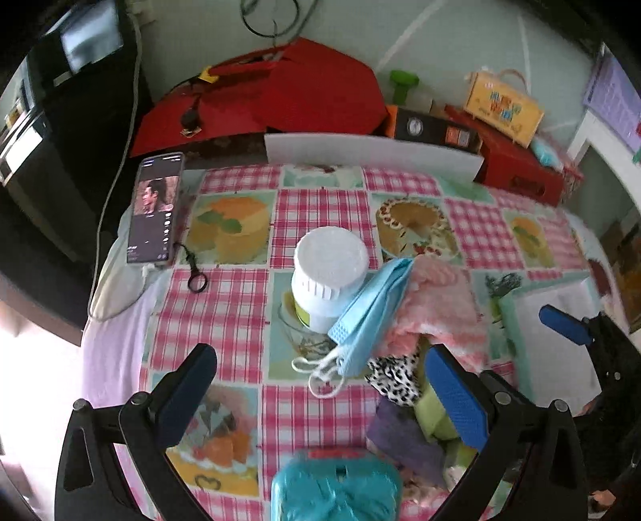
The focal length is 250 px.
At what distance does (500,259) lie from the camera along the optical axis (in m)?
0.286

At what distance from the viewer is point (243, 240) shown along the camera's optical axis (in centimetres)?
28.5

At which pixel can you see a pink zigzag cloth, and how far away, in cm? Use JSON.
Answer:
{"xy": [437, 305], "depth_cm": 17.6}

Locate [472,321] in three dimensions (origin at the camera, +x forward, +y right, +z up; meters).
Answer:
(0.189, 0.138, -0.041)

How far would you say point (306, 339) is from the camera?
0.774 ft

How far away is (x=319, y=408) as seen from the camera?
20.2 centimetres

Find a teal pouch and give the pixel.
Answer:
(337, 493)

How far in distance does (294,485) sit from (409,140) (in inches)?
18.06

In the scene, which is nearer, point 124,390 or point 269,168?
point 124,390

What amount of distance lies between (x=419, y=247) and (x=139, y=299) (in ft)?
1.164

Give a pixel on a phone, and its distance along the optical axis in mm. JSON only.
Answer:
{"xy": [154, 209], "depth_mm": 265}

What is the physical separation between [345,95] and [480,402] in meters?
0.411

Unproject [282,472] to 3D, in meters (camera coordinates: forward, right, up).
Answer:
(0.113, -0.022, -0.120)

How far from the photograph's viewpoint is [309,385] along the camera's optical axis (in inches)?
8.32

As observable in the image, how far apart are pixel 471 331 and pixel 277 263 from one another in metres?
0.210

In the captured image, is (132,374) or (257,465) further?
(132,374)

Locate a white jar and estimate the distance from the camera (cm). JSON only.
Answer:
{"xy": [331, 273], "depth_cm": 15.6}

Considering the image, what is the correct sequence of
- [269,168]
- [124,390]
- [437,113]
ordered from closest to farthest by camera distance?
[124,390] → [269,168] → [437,113]

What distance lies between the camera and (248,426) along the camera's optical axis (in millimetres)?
190

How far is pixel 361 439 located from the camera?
18.8 centimetres

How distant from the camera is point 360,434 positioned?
0.190m
